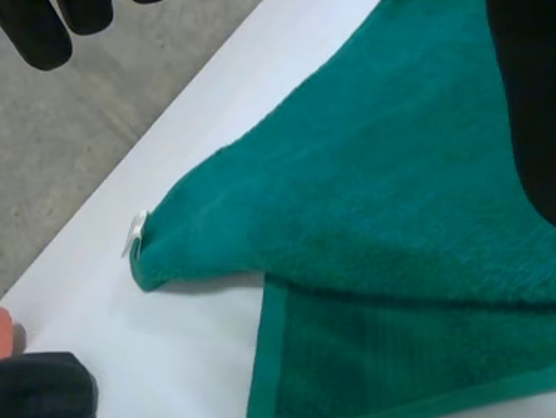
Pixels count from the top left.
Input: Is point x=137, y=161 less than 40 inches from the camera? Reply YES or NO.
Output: YES
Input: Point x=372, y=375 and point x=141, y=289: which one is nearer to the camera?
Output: point x=372, y=375
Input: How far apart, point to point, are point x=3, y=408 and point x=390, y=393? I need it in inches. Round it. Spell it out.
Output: nine inches
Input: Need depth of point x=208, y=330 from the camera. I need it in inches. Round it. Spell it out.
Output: thirteen inches
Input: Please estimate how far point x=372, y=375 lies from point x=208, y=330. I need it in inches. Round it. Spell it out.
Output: five inches
